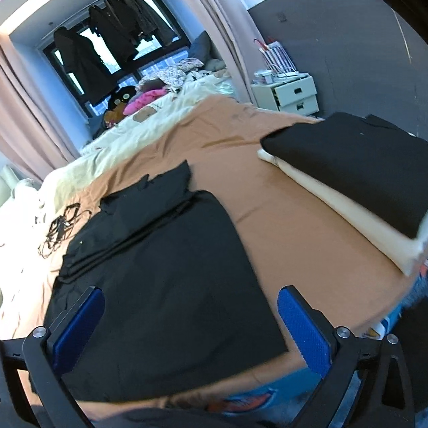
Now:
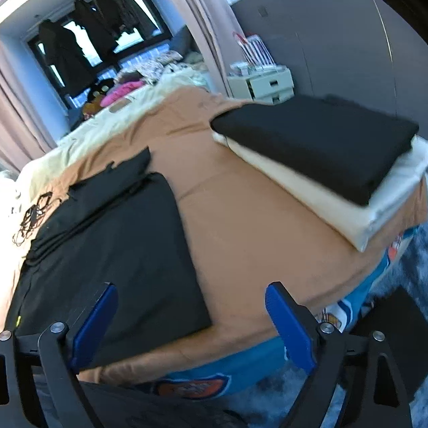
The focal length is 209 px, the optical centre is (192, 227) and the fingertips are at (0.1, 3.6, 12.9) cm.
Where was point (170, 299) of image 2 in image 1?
[244, 329]
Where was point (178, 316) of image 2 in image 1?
[254, 345]
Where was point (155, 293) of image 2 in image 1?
[228, 323]
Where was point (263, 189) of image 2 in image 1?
[321, 216]
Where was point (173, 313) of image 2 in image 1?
[248, 342]
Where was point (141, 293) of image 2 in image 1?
[212, 322]
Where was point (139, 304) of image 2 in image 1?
[211, 334]
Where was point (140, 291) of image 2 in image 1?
[210, 320]
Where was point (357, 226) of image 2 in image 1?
[407, 256]
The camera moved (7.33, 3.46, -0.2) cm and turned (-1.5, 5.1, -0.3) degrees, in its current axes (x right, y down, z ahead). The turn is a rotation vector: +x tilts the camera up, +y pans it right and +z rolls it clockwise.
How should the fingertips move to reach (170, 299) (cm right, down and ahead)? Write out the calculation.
Same point in image 1: (244, 329)
Lens distortion: too large to triangulate
Depth ≈ 25.2 cm
Right of the camera ≈ -2.8 cm
Down from the camera ≈ 9.2 cm
Offset = (right, down, depth) − fingertips = (-2.8, 9.2, 25.2) − (0.1, 3.6, 12.9) = (-2.9, 5.6, 12.3) cm
Would the fingertips close on that exact spot? no
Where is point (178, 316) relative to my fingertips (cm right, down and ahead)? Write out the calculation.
Same point in image 1: (254, 345)
Lens distortion: too large to triangulate
Depth ≈ 23.4 cm
Right of the camera ≈ -1.6 cm
Down from the camera ≈ 10.7 cm
Offset = (right, down, depth) − fingertips = (-1.6, 10.7, 23.4) − (0.1, 3.6, 12.9) = (-1.7, 7.1, 10.5) cm
Would the fingertips close on that exact spot? no
